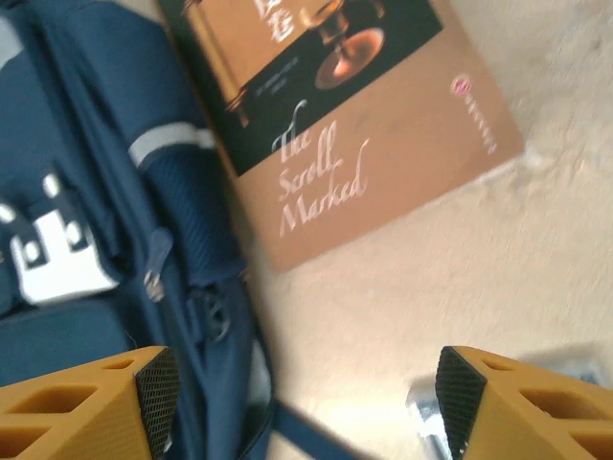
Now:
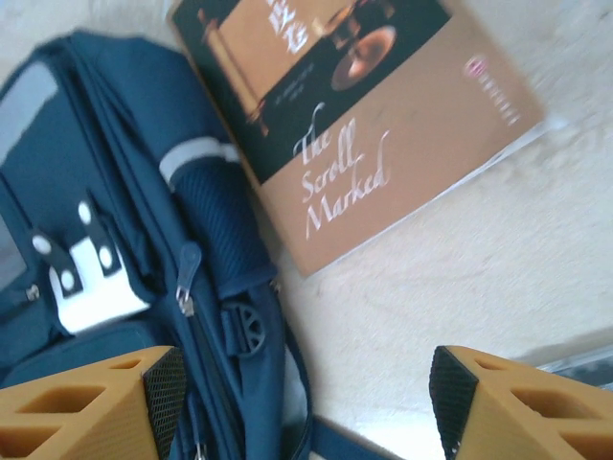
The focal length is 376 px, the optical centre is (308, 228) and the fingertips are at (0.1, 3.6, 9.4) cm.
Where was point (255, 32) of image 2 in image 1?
[238, 12]
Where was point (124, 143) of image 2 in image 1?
[94, 116]
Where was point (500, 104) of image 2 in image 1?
[483, 128]
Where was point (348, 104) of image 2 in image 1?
[330, 106]
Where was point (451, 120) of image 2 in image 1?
[433, 137]
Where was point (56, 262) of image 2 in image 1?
[20, 231]
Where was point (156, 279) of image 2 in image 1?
[125, 260]
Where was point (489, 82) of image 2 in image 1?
[474, 103]
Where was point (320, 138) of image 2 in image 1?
[300, 137]
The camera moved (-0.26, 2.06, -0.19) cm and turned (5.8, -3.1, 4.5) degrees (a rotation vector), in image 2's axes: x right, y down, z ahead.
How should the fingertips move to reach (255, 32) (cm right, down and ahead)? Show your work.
Match in image 1: (238, 12)
Lens distortion: small
Without the rotation = (238, 12) rotated by (-5.8, 3.1, -4.5) degrees = (248, 67)
Parallax in y = 67 - 32 = 35 px
Pixels from centre = 67 - 228 = -161 px
Depth = (focal length * move down - pixels from centre * move ahead) / parallax = (376 * 2.06 - (-161) * (-0.19)) / 35 = (774.56 - 30.59) / 35 = 743.97 / 35 = 21.3 cm
Right of the camera: about -3.0 cm
Down from the camera: about -11.3 cm
From the fingertips = (right, down, depth) - fingertips = (-3.0, -11.3, 21.3) - (0.1, 3.6, 9.4) = (-3.1, -14.9, 11.9) cm
Is that point where the fingertips would close? no
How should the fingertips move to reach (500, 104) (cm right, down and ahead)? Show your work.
Match in image 1: (483, 128)
Lens distortion: small
Without the rotation = (483, 128) rotated by (-5.8, 3.1, -4.5) degrees = (497, 152)
Parallax in y = 152 - 104 = 48 px
Pixels from centre = 152 - 228 = -76 px
Depth = (focal length * move down - pixels from centre * move ahead) / parallax = (376 * 2.06 - (-76) * (-0.19)) / 48 = (774.56 - 14.44) / 48 = 760.12 / 48 = 15.8 cm
Right of the camera = (x - centre x) * depth / focal length = (500 - 308) * 15.8 / 376 = 8.1 cm
Down from the camera = (y - centre y) * depth / focal length = (104 - 228) * 15.8 / 376 = -5.2 cm
From the fingertips = (right, down, depth) - fingertips = (8.1, -5.2, 15.8) - (0.1, 3.6, 9.4) = (8.0, -8.8, 6.4) cm
Is that point where the fingertips would close? no
